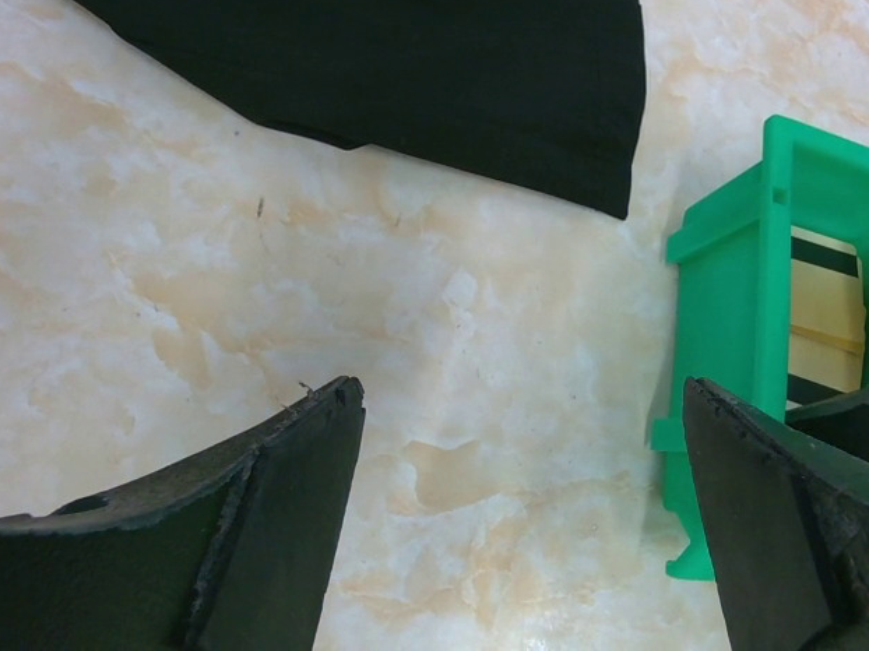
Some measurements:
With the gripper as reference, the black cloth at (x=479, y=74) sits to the left.
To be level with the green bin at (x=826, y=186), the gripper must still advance 13.6 cm.
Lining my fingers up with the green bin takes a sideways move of 13.6 cm to the right.
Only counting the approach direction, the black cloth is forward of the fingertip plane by 18.3 cm.
